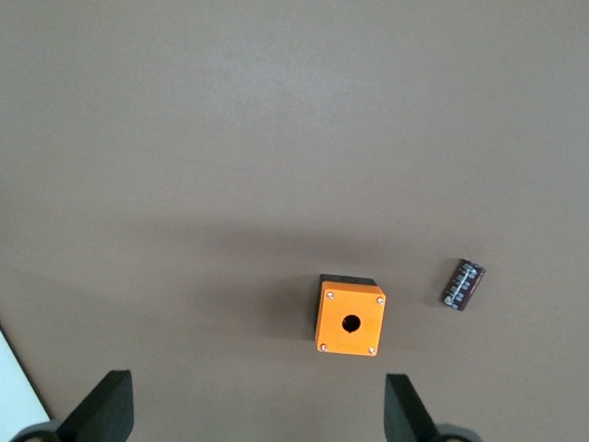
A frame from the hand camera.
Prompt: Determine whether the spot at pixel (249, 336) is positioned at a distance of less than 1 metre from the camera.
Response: yes

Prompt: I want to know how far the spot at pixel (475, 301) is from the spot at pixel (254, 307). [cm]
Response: 29.3 centimetres

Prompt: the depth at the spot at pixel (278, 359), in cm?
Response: 57.4 centimetres

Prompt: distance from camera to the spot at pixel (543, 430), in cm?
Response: 60.7 centimetres

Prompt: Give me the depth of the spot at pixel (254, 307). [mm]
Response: 560 millimetres

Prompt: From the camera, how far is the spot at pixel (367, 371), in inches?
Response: 22.9 inches

